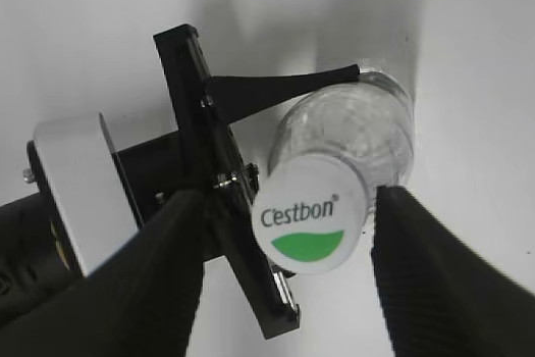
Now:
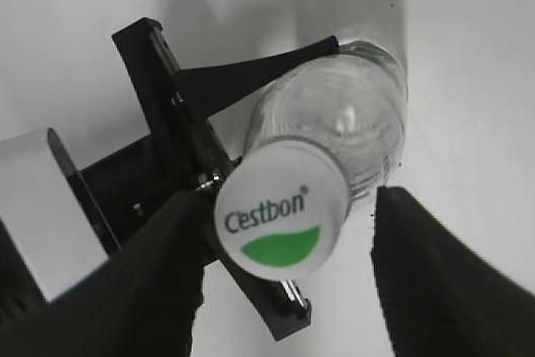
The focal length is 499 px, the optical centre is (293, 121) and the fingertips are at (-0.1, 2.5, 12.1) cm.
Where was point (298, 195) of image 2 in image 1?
[329, 201]
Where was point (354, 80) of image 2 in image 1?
[373, 106]
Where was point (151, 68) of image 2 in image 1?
[184, 71]
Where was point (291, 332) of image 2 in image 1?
[281, 332]
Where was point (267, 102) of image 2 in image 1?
[296, 117]
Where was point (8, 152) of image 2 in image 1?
[64, 128]
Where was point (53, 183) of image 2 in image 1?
[101, 161]
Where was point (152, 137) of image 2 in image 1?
[179, 133]
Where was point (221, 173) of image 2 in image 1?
[239, 175]
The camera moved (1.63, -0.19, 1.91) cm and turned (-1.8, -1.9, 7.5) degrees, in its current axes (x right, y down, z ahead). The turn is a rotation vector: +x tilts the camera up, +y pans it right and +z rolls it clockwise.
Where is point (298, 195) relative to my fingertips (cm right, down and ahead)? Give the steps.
Match in image 1: (329, 201)
Lens distortion: small
Corrected for the turn = (329, 201) rotated by (1.8, 1.9, -7.5) degrees = (355, 179)
Parallax in x = 355 - 298 = 57 px
Pixels from centre = 355 - 293 = 62 px
Depth = (focal length · move right - pixels from centre · move ahead) / parallax = (499 · 1.63 - 62 · 1.91) / 57 = (813.37 - 118.42) / 57 = 694.95 / 57 = 12.2 cm
Right of the camera = (x - centre x) · depth / focal length = (298 - 293) · 12.2 / 499 = 0.1 cm
Down from the camera = (y - centre y) · depth / focal length = (195 - 121) · 12.2 / 499 = 1.8 cm
Offset = (right, down, depth) - fingertips = (0.1, 1.8, 12.2) - (-0.1, 2.5, 12.1) = (0.2, -0.7, 0.1) cm
Between the fingers? yes
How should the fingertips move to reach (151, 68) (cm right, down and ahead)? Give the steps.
Match in image 1: (184, 71)
Lens distortion: small
Corrected for the turn = (184, 71) rotated by (1.8, 1.9, -7.5) degrees = (194, 69)
Parallax in x = 194 - 151 = 43 px
Pixels from centre = 194 - 293 = -99 px
Depth = (focal length · move right - pixels from centre · move ahead) / parallax = (499 · 1.63 - (-99) · 1.91) / 43 = (813.37 - (-189.09)) / 43 = 1002.46 / 43 = 23.3 cm
Right of the camera = (x - centre x) · depth / focal length = (151 - 293) · 23.3 / 499 = -6.6 cm
Down from the camera = (y - centre y) · depth / focal length = (68 - 121) · 23.3 / 499 = -2.5 cm
Offset = (right, down, depth) - fingertips = (-6.6, -2.5, 23.3) - (-0.1, 2.5, 12.1) = (-6.5, -5.0, 11.2) cm
Between the fingers? no
